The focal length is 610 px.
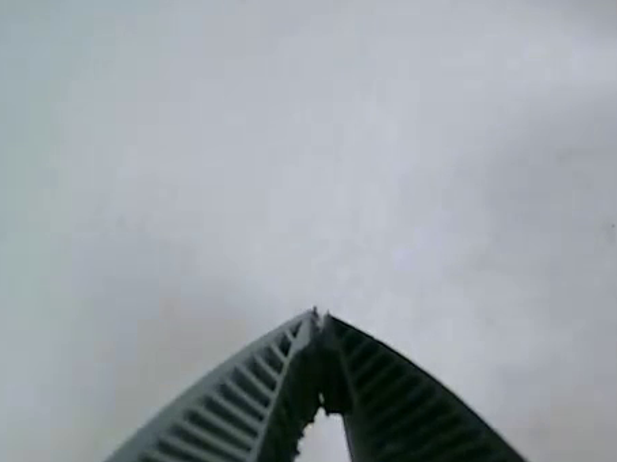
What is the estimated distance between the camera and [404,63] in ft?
0.92

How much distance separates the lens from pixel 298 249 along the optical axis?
0.24m

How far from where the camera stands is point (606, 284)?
0.20 m

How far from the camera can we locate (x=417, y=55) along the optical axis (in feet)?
0.92

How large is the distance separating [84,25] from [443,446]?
33.6 centimetres

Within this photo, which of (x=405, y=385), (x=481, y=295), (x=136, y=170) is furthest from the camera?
(x=136, y=170)

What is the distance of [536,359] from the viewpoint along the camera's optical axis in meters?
0.20

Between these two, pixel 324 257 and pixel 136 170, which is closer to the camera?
pixel 324 257

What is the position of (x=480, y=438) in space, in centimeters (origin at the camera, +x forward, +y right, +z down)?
(9.2, 2.6, 3.1)

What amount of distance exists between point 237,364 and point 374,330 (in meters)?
0.11

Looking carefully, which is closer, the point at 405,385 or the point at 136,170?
the point at 405,385

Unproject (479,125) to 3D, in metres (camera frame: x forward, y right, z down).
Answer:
(0.251, 0.071, -0.044)

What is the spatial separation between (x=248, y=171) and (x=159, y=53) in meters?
0.10

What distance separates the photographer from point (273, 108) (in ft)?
0.94

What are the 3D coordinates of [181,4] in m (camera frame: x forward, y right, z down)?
(0.343, -0.070, -0.125)

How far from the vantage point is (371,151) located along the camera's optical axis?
10.17 inches

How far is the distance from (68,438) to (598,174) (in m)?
0.22

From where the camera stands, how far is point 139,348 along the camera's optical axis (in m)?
0.24

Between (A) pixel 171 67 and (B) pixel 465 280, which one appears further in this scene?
(A) pixel 171 67

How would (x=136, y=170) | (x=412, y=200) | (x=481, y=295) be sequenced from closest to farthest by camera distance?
(x=481, y=295)
(x=412, y=200)
(x=136, y=170)

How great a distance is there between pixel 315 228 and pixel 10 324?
0.13 meters

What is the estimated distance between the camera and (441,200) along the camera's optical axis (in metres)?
0.24

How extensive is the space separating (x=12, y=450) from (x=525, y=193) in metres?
0.21
